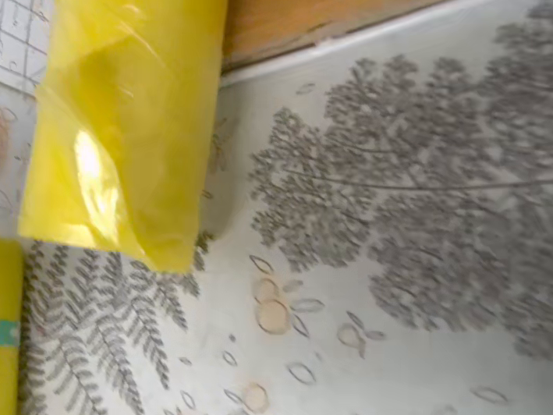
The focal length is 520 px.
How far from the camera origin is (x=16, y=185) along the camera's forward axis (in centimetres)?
24.6

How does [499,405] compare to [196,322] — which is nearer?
[499,405]

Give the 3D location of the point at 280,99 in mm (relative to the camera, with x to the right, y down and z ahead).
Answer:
(0, -33, 175)

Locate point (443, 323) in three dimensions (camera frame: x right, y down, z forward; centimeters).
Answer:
(4.0, 2.7, 14.1)

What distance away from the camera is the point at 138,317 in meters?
0.191

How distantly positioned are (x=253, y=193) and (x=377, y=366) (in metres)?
0.062

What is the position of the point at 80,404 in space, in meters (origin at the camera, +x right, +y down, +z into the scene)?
(-0.080, 0.075, 0.199)

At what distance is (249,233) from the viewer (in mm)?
172

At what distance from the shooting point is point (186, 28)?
0.487ft

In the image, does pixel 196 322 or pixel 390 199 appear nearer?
pixel 390 199

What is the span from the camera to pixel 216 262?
177 mm

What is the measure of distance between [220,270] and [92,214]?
2.16 inches

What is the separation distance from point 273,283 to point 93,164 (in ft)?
0.216

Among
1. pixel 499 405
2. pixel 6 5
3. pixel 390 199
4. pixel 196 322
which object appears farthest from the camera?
pixel 6 5

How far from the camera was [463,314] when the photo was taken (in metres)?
0.139

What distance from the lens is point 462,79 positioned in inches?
5.84

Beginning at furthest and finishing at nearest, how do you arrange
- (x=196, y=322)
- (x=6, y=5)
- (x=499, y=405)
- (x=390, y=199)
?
1. (x=6, y=5)
2. (x=196, y=322)
3. (x=390, y=199)
4. (x=499, y=405)

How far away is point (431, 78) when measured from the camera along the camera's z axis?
15.2cm

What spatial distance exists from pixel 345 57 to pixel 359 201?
4.2 cm

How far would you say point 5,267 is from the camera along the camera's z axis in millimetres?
207

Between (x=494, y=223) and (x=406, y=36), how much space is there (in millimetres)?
54

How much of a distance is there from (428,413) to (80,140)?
11.0 centimetres

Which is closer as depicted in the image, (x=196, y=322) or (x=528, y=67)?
(x=528, y=67)
